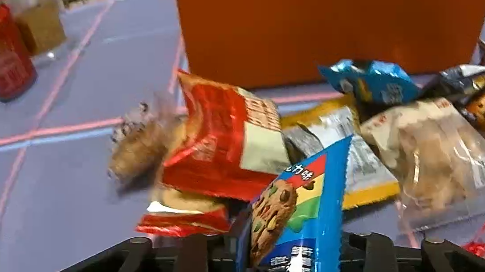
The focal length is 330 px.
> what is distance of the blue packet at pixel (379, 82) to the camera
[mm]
220 millimetres from the camera.
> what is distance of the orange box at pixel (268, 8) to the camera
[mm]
233 millimetres from the camera.
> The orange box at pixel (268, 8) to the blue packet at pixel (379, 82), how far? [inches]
The distance is about 3.9 inches.
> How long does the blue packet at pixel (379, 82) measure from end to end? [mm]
Maybe 68 millimetres.
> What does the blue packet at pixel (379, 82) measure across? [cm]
3.0 centimetres or so.
